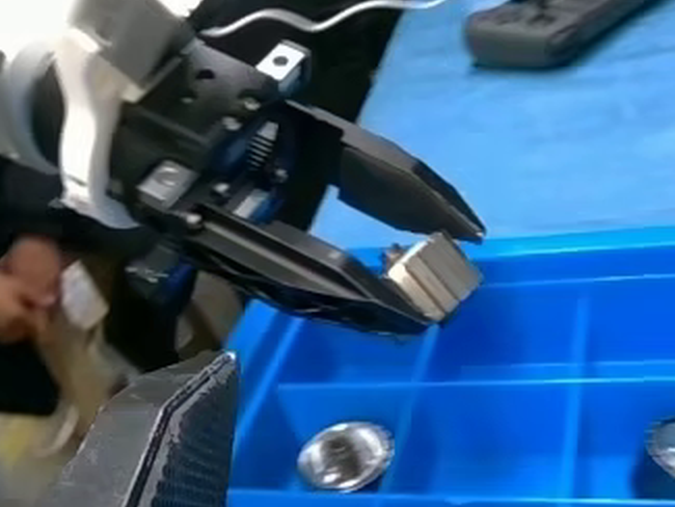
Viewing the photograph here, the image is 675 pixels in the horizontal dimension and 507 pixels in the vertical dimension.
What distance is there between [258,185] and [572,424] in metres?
0.12

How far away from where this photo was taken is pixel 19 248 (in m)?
0.98

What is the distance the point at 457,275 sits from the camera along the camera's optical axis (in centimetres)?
25.6

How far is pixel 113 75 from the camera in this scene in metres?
0.23

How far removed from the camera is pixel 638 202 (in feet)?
1.37

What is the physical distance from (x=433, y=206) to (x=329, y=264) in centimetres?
5.5

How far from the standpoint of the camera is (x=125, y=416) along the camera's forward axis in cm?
8.0

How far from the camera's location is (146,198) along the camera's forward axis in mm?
237

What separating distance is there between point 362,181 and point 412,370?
0.241 feet

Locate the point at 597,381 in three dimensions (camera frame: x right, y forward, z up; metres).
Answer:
(0.082, 0.255, -0.041)

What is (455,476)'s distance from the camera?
27.1cm

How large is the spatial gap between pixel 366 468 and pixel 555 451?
6.2 cm

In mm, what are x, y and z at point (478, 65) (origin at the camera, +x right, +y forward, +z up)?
(114, 667, 149)

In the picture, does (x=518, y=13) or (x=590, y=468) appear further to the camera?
(x=518, y=13)

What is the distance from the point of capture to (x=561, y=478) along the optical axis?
0.25 metres

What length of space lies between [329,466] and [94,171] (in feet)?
0.39

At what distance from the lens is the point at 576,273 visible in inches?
11.31

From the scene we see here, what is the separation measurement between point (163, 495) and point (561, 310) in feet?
0.80

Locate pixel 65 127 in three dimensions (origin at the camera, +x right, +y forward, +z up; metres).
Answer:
(-0.079, 0.245, 0.036)

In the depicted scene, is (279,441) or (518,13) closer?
(279,441)
